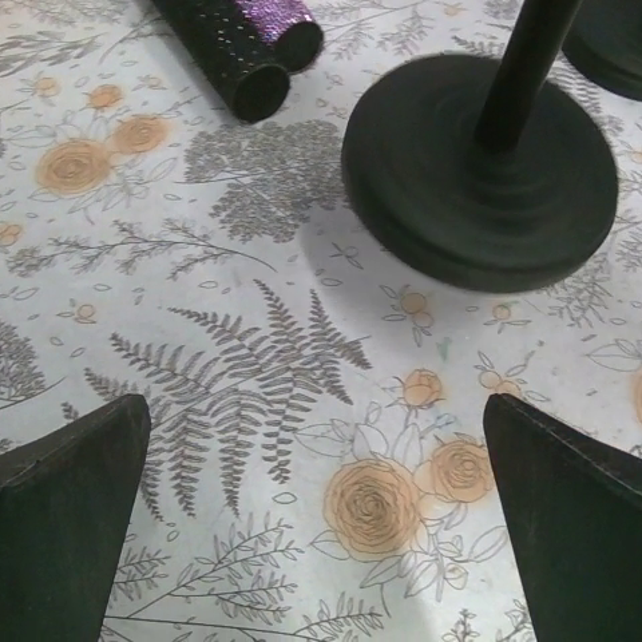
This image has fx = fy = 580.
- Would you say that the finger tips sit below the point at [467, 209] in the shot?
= yes
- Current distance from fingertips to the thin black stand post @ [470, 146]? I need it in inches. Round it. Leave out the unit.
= 5
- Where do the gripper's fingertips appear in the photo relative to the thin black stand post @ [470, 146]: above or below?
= below
